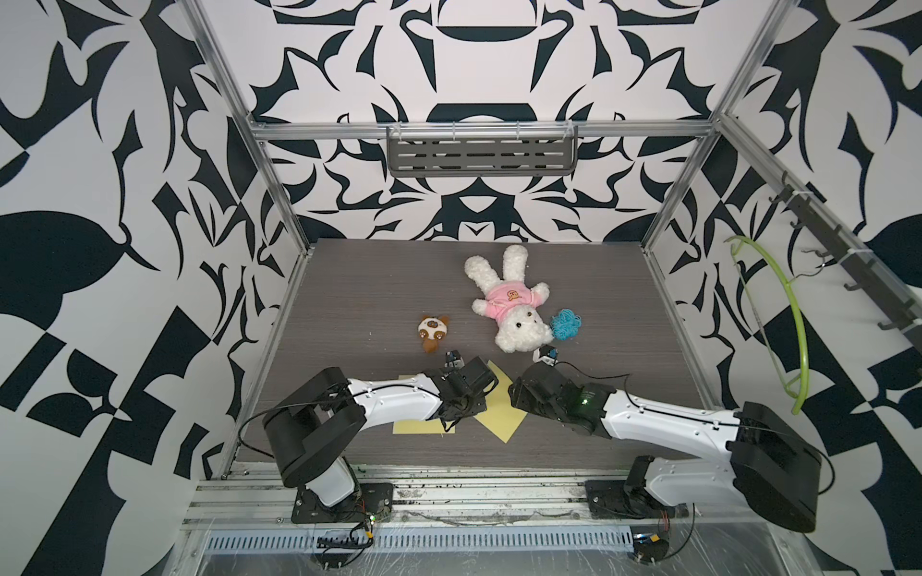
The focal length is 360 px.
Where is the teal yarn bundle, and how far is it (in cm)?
(565, 325), 99.8 cm
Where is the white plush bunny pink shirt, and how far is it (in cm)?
(515, 307), 95.2 cm
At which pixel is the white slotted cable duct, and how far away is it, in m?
(609, 535), 0.721 m
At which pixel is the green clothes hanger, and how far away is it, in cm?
(735, 261), 86.7 cm
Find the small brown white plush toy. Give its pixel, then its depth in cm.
(431, 329), 98.3 cm
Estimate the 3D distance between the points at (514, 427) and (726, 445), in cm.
47.3
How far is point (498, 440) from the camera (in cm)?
83.8
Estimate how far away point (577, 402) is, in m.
0.63
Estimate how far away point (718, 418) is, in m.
0.48
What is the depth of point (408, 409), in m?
0.55
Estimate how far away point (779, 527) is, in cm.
44.9
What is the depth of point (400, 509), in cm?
74.8
